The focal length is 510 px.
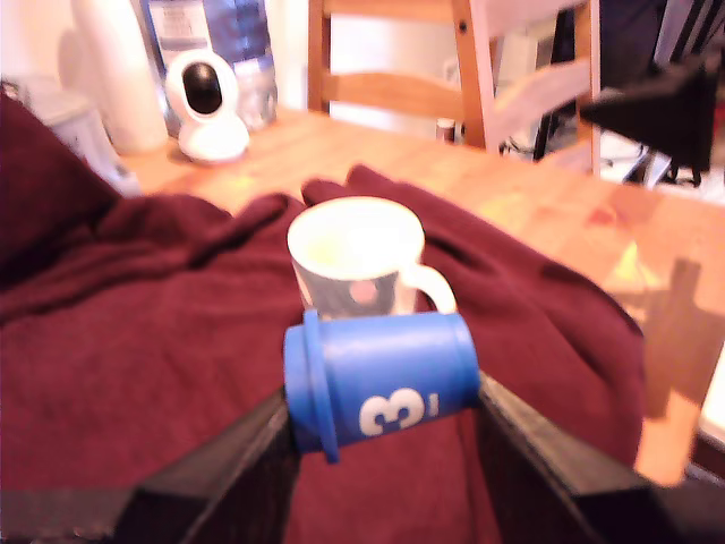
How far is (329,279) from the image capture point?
0.944 ft

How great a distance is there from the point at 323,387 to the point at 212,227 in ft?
1.179

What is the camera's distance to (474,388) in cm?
12.0

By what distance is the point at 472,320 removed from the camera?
35.1 centimetres

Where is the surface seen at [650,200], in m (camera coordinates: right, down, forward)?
(0.278, -0.075, 0.502)

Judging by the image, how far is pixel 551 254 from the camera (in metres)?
0.435

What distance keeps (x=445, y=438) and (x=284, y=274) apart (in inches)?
7.71

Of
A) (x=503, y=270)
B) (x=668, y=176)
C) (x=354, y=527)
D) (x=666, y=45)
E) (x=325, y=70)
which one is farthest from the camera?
(x=666, y=45)

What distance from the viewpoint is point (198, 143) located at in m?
0.615

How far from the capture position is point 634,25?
7.446 feet

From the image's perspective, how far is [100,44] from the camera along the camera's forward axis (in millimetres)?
585

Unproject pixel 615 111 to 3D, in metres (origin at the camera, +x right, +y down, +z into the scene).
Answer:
(0.152, -0.101, 0.314)

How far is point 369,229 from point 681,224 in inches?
12.01

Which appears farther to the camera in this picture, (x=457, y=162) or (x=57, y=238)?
(x=457, y=162)

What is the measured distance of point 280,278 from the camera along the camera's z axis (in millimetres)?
412

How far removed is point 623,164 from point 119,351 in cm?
137.7

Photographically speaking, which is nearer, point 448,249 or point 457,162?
point 448,249

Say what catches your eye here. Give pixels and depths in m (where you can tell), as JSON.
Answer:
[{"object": "cup", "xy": [352, 266]}, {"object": "chair", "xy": [475, 70], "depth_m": 0.627}, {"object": "blue capsule", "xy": [381, 384], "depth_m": 0.112}]
